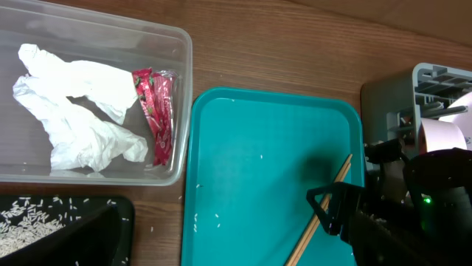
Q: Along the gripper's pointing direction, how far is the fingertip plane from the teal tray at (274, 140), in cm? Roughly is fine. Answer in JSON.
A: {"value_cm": 28}
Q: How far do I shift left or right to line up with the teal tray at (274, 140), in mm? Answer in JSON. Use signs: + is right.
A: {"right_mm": 63}
